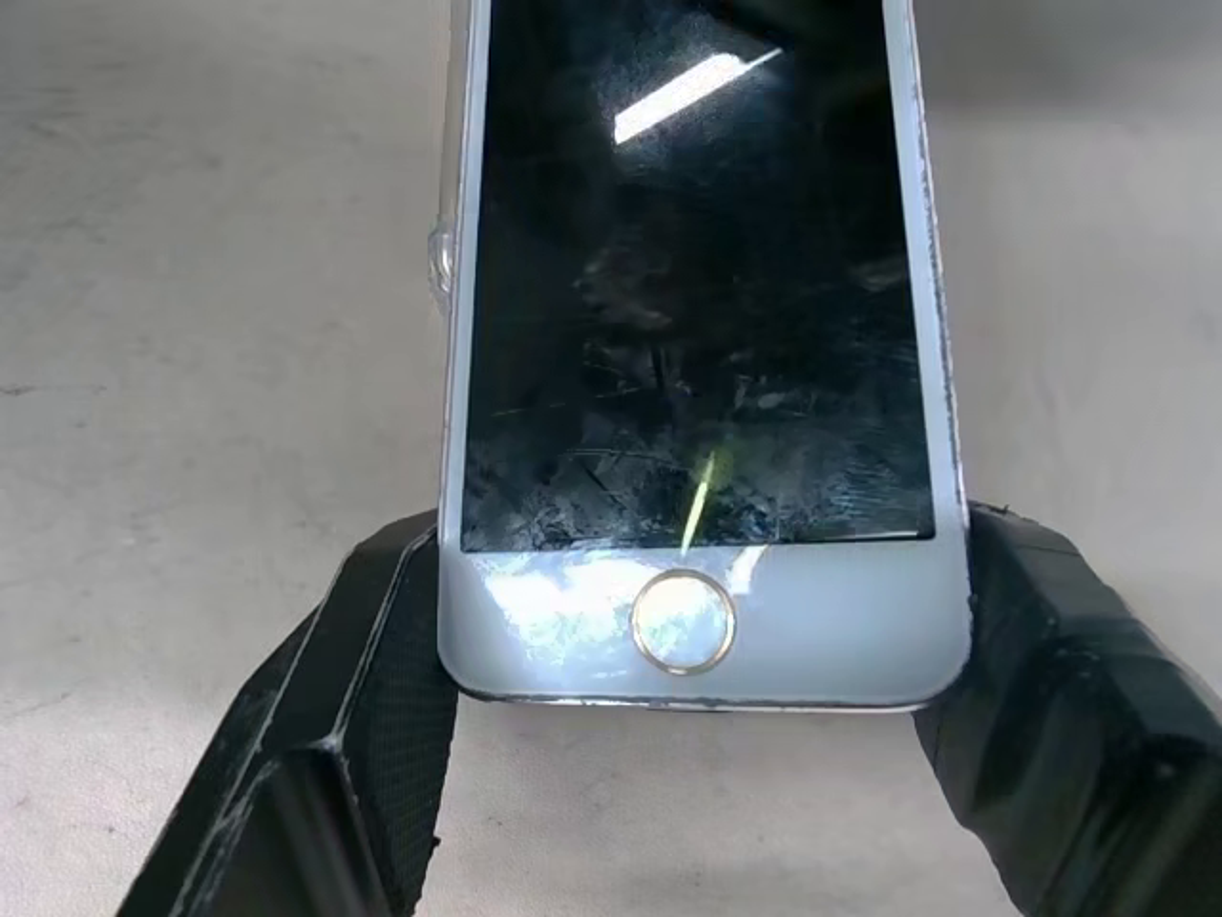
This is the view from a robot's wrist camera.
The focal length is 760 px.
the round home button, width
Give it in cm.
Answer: about 1.0 cm
